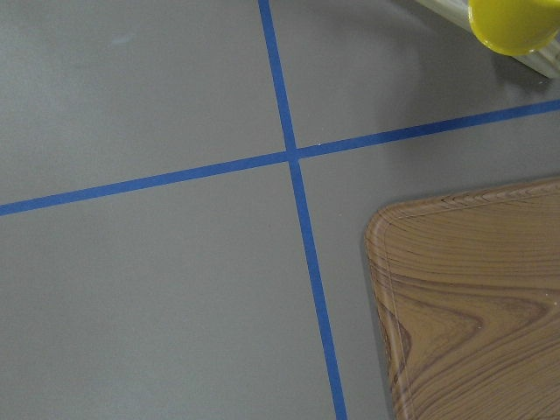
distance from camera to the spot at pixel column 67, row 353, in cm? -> ~38.0 centimetres
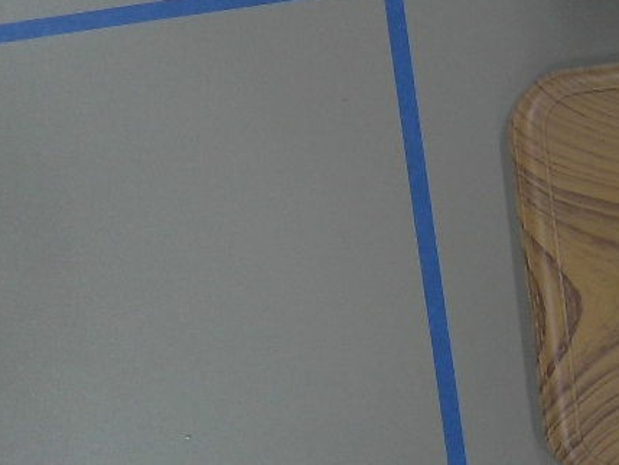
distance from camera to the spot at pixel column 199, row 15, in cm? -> ~35.5 centimetres
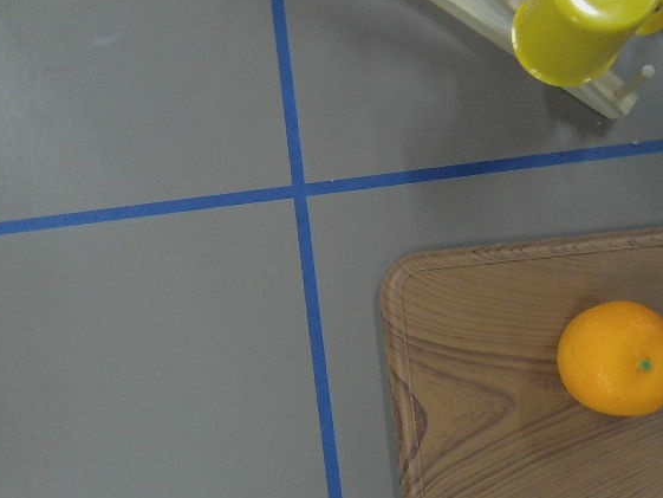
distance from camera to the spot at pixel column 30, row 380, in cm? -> ~41.1 centimetres
